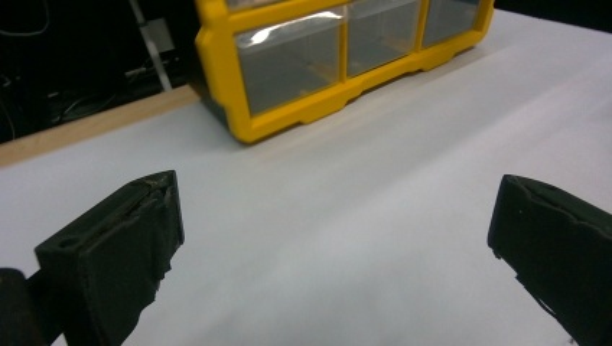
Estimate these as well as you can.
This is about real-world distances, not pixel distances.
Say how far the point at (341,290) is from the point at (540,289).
~13.4 centimeters

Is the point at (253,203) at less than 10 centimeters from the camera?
no

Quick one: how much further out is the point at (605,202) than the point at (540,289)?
Estimated 16.1 centimeters.

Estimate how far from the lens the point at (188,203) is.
Roughly 25.7 centimeters from the viewpoint.

